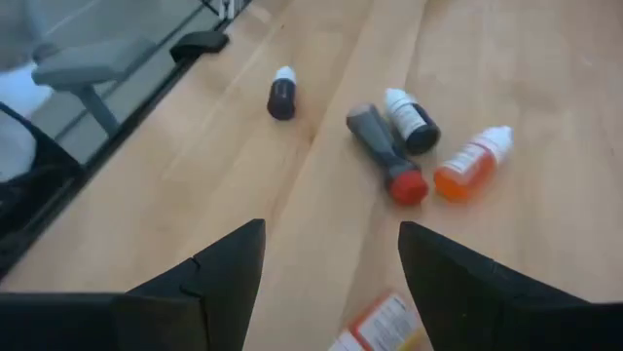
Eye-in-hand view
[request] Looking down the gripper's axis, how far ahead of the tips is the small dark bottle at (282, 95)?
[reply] Around 12.7 cm.
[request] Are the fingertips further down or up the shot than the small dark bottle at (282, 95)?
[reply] Down.
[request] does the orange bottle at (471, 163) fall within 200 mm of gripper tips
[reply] Yes.
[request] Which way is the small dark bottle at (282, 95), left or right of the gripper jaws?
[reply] Left.
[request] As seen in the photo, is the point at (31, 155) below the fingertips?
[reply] No.
